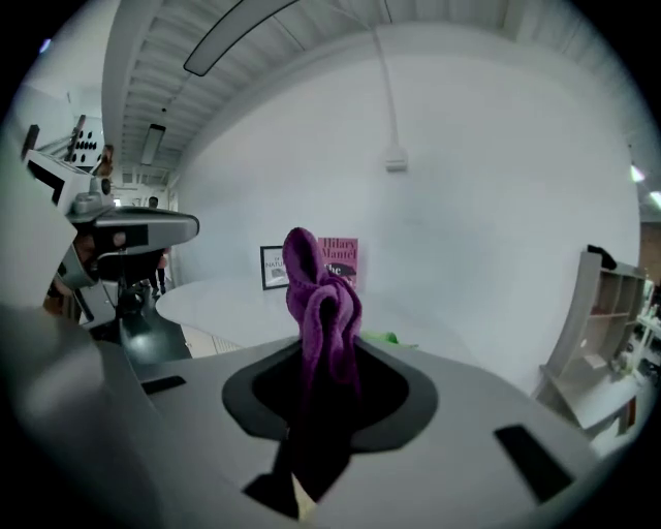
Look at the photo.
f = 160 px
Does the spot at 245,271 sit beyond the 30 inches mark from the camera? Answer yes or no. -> yes
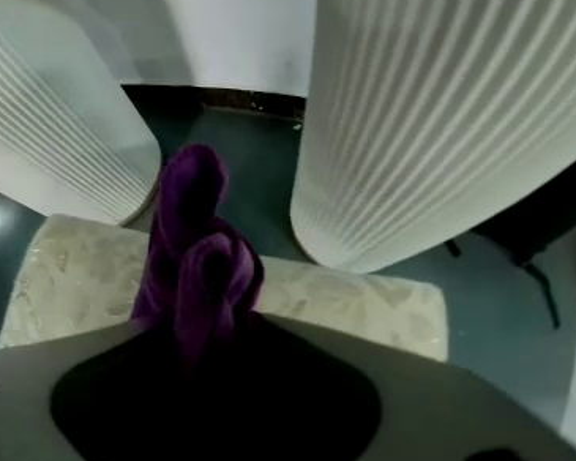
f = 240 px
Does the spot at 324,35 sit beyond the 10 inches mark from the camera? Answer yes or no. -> no
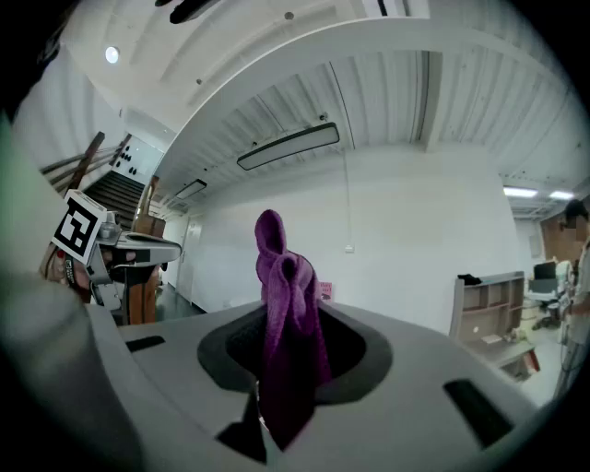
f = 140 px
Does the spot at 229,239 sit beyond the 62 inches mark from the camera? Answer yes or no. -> yes
